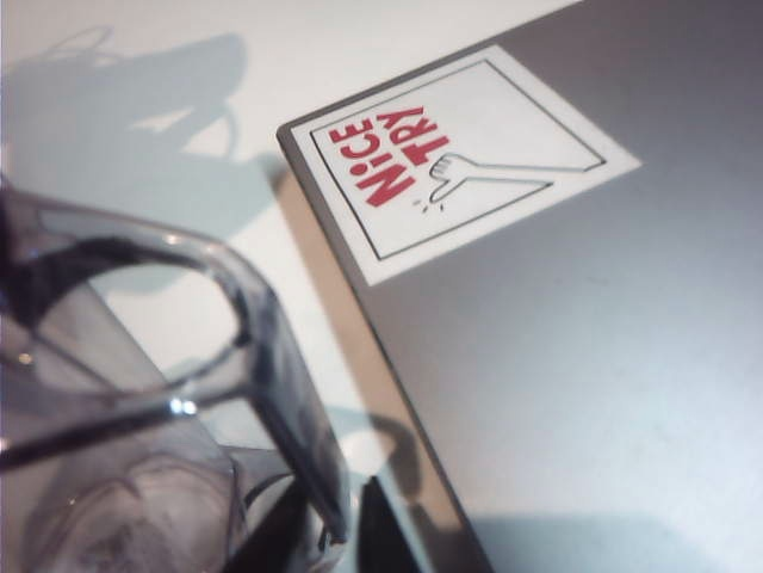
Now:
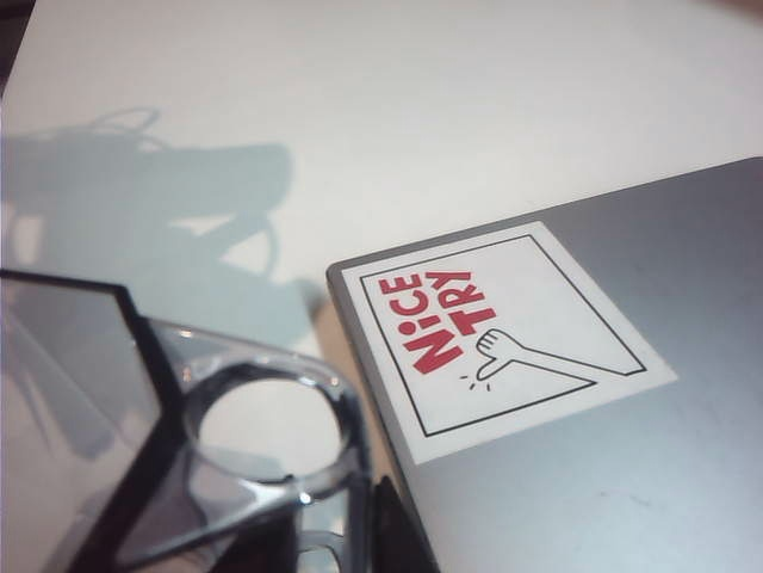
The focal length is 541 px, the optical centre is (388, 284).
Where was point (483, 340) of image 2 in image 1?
[436, 166]
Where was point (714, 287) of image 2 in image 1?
[683, 71]
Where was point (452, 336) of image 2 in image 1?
[404, 168]
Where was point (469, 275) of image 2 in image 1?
[421, 109]
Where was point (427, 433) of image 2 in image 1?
[380, 257]
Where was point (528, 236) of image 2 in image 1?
[484, 62]
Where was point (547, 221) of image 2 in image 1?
[504, 43]
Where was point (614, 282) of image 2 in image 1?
[575, 87]
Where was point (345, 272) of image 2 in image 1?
[294, 130]
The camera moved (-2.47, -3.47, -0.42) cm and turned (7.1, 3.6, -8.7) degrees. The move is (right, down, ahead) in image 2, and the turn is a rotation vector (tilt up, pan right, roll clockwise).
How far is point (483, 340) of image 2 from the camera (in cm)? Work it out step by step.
Match in image 1: (436, 166)
Lens distortion: small
Corrected for the turn = (436, 166) rotated by (-7.1, -3.6, 8.7) degrees = (413, 241)
Disparity in y = 241 - 340 = -99 px
Pixels from centre = 241 - 284 = -43 px
Depth = (focal length × move down - pixels from centre × move ahead) / disparity = (541 × (-3.47) - (-43) × (-0.42)) / (-99) = (-1877.27 - 18.06) / (-99) = -1895.33 / (-99) = 19.1 cm
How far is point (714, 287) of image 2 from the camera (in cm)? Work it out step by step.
Match in image 1: (683, 71)
Lens distortion: small
Corrected for the turn = (683, 71) rotated by (-7.1, -3.6, 8.7) degrees = (653, 191)
Disparity in y = 191 - 287 = -96 px
Pixels from centre = 191 - 284 = -93 px
Depth = (focal length × move down - pixels from centre × move ahead) / disparity = (541 × (-3.47) - (-93) × (-0.42)) / (-96) = (-1877.27 - 39.06) / (-96) = -1916.33 / (-96) = 20.0 cm
